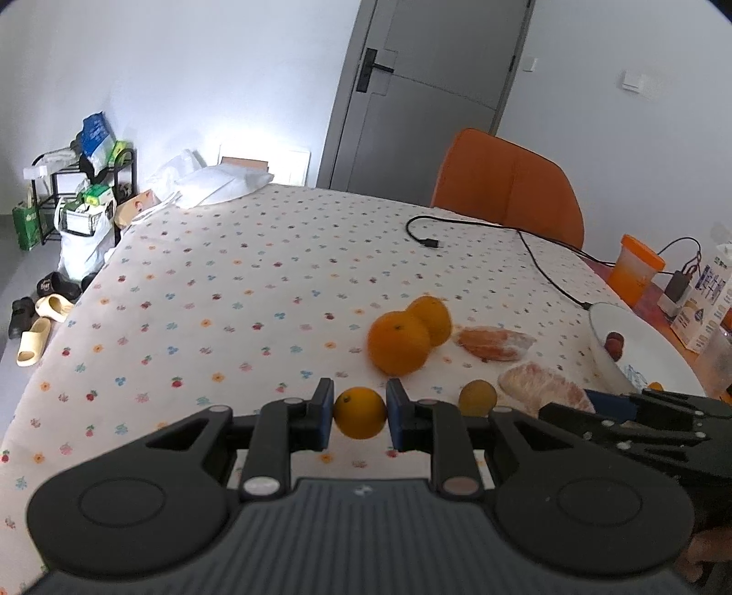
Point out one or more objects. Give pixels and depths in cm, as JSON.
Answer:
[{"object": "orange cup", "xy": [638, 270], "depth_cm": 45.2}, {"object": "small orange fruit", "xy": [359, 415], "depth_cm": 12.6}]

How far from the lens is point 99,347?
17.4 centimetres

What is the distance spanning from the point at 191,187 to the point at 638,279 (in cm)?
70.6

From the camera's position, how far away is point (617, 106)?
824 mm

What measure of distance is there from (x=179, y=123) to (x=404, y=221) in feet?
4.937

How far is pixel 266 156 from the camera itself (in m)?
1.534

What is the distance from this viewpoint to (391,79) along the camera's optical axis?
1.387m

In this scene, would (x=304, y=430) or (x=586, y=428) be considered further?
(x=586, y=428)

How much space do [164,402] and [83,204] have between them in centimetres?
155.7

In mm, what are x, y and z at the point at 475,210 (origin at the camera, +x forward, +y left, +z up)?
(746, -265, 224)

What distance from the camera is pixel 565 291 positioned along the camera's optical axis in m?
0.427

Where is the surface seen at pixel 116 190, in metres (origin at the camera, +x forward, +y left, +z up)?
(1.257, 1.184, 0.557)

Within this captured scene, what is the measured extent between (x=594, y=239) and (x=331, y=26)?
146.0 centimetres

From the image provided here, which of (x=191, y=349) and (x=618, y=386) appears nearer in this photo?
(x=191, y=349)

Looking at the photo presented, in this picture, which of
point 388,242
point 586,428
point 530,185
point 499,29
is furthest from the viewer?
point 499,29

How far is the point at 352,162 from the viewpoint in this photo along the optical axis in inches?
64.09

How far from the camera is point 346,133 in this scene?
1.528 m

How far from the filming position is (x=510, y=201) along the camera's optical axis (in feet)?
2.631
